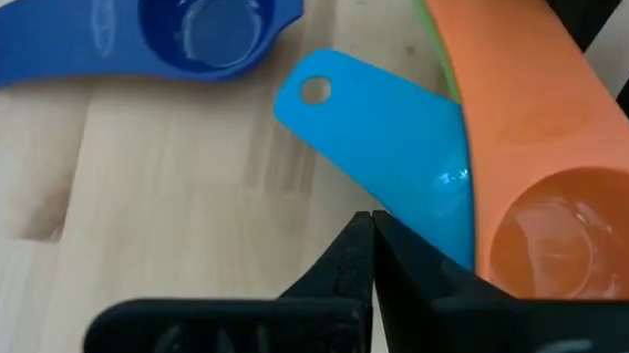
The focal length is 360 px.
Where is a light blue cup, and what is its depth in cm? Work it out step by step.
Position in the image: (384, 127)
Opposite edges: (304, 60), (472, 198)
Span in pixels = √((472 − 304)² + (198 − 60)²) = 217 px
Physical span ≈ 6.5 cm
Distance from the camera = focal length × physical span ÷ span in pixels = 360 × 6.5 ÷ 217 = 10.8 cm
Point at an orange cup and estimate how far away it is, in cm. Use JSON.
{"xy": [581, 205], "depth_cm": 9.9}
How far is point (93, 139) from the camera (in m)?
0.142
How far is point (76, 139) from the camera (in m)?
0.142
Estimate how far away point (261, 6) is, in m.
0.135
